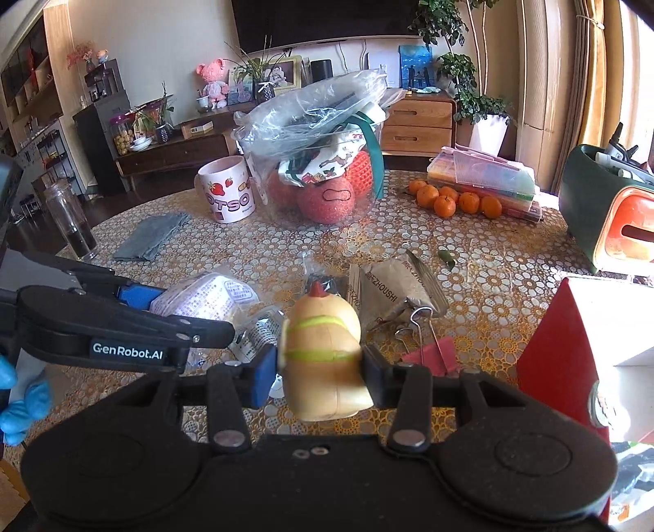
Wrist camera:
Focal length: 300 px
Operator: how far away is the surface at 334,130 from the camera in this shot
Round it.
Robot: The surface at 334,130 sits about 15 inches away.
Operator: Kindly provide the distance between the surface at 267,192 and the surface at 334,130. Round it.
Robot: I'd say 6 inches.
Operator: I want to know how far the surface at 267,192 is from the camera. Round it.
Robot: The camera is 18 inches from the surface at 267,192.
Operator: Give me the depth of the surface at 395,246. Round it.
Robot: Around 15 inches.
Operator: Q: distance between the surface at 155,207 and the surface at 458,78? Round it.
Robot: 63 inches or so.
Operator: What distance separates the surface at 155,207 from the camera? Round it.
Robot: 24 inches, roughly.
